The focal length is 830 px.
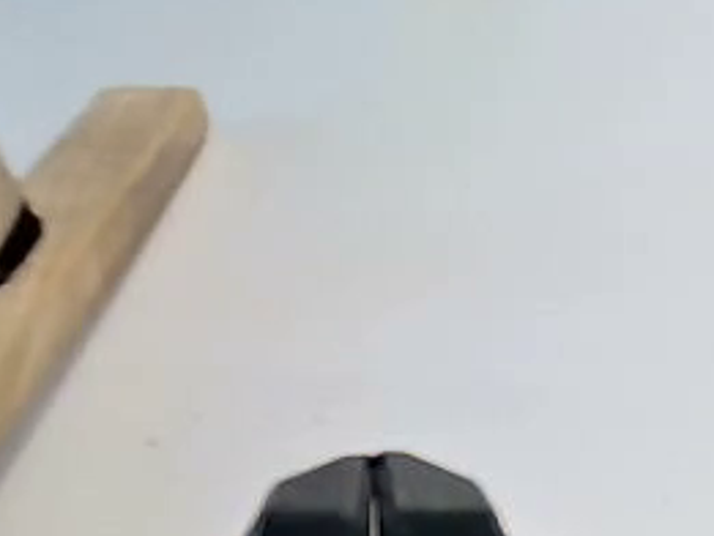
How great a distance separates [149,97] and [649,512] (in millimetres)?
228

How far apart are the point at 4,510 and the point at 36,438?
0.02 m

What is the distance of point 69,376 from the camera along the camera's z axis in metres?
0.23

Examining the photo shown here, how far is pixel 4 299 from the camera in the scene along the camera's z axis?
0.730 ft

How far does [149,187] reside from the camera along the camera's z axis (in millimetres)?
277

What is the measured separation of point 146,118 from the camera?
0.30 metres

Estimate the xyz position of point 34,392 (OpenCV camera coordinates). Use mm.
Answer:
(-84, 32, 213)

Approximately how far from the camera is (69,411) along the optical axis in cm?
21.9

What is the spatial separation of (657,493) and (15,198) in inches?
7.08

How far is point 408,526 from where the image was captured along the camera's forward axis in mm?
74

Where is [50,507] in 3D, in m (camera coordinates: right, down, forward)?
(-0.075, 0.057, 0.194)

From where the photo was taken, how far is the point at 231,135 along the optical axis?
327 mm

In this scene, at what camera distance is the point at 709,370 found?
20.8 cm

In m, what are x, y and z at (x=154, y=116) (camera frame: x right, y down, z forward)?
(-0.070, -0.051, 0.304)

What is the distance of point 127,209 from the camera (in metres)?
0.26
